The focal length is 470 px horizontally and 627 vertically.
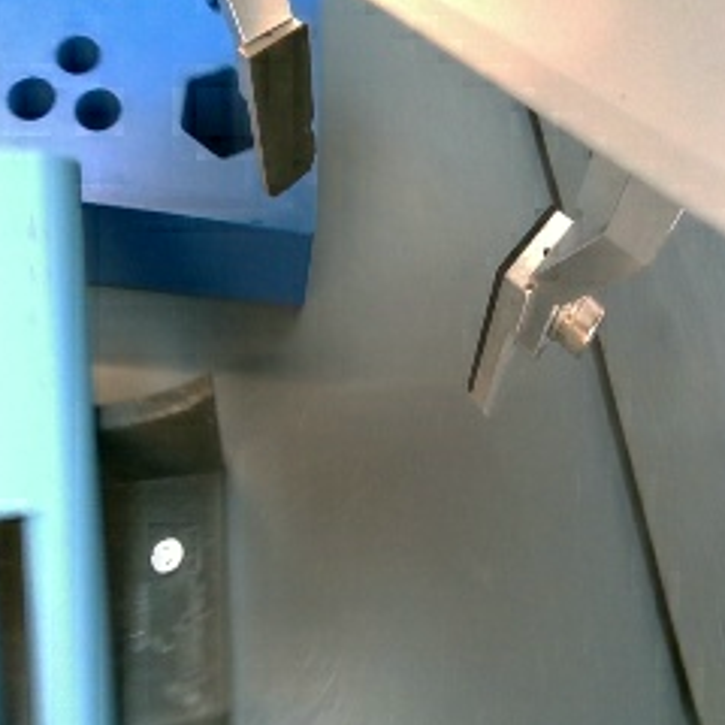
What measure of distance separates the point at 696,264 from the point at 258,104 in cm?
23.8

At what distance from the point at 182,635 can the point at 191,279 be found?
11.8 centimetres

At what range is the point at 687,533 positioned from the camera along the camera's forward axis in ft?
0.751

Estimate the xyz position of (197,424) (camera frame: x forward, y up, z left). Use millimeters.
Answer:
(159, -16, 56)

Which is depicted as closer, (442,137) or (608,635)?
(608,635)

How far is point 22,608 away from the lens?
17.4cm

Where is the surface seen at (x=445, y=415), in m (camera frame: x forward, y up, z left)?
(0.244, -0.020, -0.043)

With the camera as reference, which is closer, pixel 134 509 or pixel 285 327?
pixel 134 509

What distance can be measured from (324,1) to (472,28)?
29.3cm

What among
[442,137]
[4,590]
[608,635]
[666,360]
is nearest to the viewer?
[4,590]

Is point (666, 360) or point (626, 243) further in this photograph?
point (666, 360)

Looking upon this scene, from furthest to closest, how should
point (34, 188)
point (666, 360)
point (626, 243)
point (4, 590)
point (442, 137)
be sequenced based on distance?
1. point (442, 137)
2. point (666, 360)
3. point (4, 590)
4. point (34, 188)
5. point (626, 243)

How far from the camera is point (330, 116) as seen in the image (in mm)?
292

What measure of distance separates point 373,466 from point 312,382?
4.3 cm

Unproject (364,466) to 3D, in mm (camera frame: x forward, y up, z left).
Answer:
(227, -37, -1)

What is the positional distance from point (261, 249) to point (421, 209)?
0.376 ft

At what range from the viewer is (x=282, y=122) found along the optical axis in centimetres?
13.3

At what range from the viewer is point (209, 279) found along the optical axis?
224 millimetres

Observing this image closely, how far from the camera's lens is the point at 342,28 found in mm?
320

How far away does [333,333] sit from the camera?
245 mm

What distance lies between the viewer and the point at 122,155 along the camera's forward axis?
19.4cm

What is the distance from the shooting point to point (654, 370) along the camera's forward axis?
0.822 feet

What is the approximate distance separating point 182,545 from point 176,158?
12.2cm
